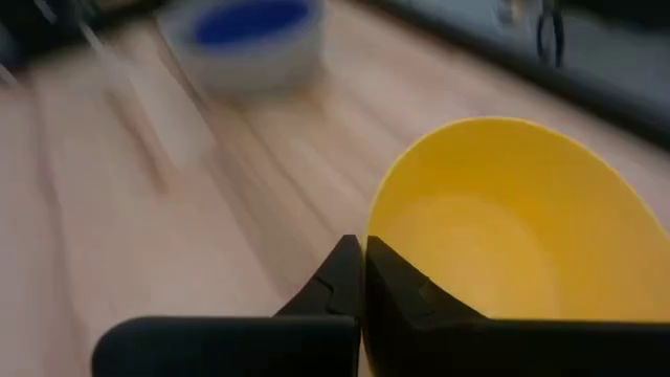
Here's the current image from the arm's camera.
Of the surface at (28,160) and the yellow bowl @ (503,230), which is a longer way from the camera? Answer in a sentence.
I think the surface at (28,160).
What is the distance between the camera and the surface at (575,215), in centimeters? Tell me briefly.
Around 14 cm.
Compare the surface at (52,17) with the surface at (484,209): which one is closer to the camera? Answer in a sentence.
The surface at (484,209) is closer to the camera.
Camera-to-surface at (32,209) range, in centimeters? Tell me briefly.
27 cm.
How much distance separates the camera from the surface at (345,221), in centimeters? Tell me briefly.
About 24 cm.
